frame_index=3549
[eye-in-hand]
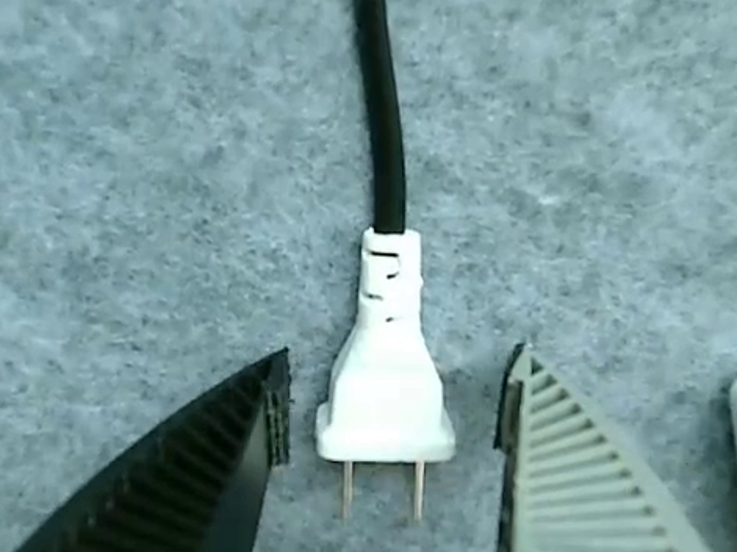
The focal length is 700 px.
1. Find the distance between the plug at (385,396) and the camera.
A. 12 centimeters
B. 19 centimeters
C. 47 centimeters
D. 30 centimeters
A
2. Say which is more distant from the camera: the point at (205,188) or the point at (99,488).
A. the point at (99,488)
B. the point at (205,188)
B
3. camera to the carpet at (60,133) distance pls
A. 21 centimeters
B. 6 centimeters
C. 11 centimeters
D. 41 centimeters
C
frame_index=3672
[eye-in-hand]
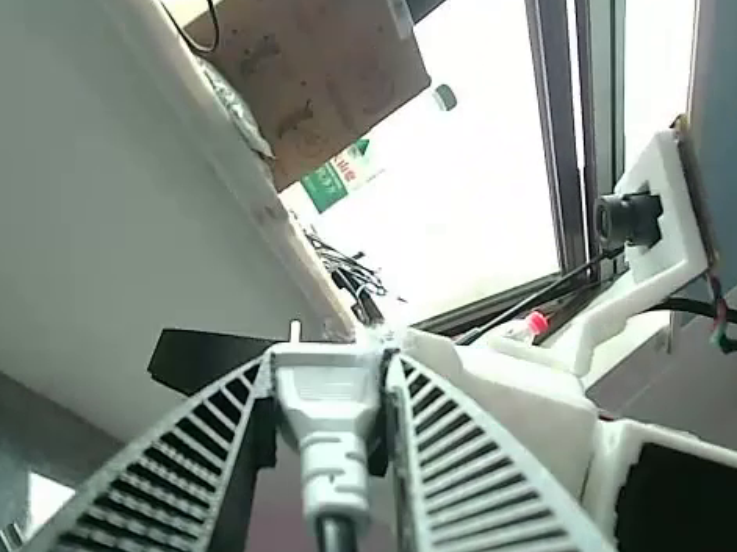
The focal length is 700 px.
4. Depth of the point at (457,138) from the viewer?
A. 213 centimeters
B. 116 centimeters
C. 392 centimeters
A
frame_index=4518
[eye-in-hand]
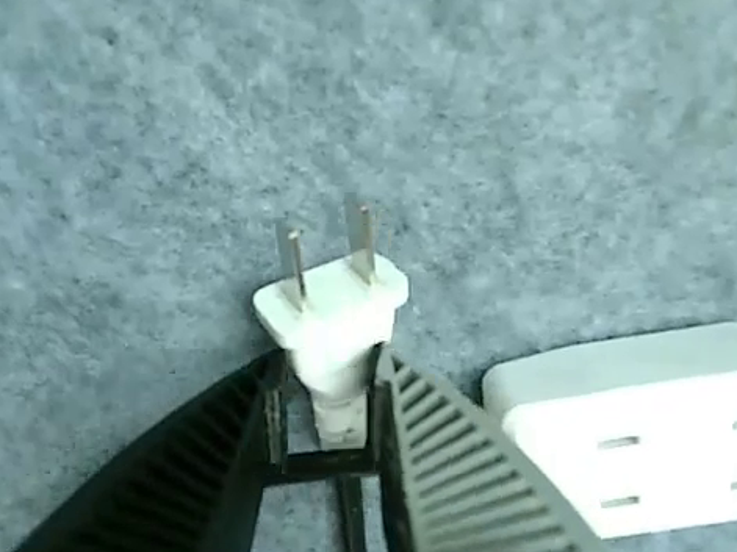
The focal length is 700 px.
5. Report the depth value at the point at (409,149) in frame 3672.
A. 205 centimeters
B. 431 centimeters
A
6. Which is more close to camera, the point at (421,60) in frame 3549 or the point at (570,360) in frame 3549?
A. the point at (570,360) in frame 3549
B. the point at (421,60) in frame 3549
B
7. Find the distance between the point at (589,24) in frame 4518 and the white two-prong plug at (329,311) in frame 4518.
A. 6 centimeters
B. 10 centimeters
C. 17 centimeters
A
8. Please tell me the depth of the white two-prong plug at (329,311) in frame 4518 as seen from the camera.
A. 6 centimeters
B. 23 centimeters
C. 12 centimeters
C
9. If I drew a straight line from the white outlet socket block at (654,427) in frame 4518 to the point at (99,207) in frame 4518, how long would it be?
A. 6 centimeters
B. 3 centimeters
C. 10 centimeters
C
